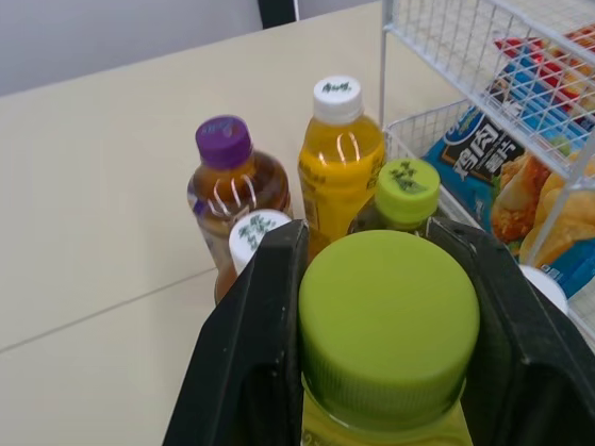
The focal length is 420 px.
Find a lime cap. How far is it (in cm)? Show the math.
Position in the image: (389, 320)
Opposite edges: (302, 337), (477, 337)
Size in the image = 477 - 302 = 175 px
Physical size ≈ 2.7 cm
Depth = focal length · physical size / size in the image = 420 · 2.7 / 175 = 6.5 cm
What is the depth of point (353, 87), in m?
0.247
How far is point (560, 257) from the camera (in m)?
0.271
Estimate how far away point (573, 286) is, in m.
0.273
